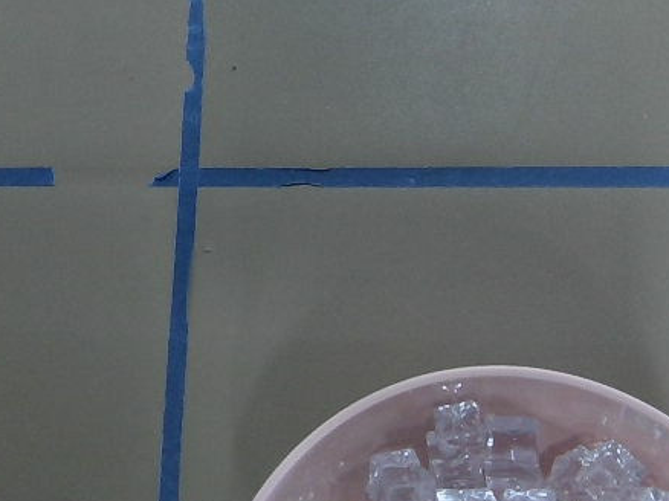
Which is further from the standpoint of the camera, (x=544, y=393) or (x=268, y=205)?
(x=268, y=205)

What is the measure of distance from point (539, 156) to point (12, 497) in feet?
1.020

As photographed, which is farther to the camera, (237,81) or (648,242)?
(237,81)

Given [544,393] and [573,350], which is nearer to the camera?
[544,393]

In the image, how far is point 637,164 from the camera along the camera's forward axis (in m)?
0.341

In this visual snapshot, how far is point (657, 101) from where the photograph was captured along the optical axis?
0.343m

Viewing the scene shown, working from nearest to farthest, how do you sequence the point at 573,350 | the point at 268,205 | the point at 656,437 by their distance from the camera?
the point at 656,437 → the point at 573,350 → the point at 268,205

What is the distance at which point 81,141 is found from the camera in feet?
1.225

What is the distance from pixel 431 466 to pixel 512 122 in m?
0.170

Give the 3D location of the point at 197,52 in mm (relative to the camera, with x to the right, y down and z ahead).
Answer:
(-72, -104, 372)

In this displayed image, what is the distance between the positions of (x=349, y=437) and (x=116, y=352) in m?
0.149

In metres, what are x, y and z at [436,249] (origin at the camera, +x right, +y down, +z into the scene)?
(0.050, 0.000, 0.346)

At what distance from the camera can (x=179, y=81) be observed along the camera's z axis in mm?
371

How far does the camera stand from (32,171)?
1.229ft

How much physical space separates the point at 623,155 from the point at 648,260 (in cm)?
5.3

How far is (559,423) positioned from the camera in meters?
0.284

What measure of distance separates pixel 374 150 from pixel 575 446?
16.7 cm

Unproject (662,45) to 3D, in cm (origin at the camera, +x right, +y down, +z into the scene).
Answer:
(16.3, -10.2, 34.6)

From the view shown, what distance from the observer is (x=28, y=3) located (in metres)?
0.386

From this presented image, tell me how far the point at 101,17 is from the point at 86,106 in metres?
0.050

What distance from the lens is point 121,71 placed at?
14.79 inches

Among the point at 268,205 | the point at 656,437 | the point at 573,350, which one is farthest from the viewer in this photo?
the point at 268,205

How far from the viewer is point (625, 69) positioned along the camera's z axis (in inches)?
13.64
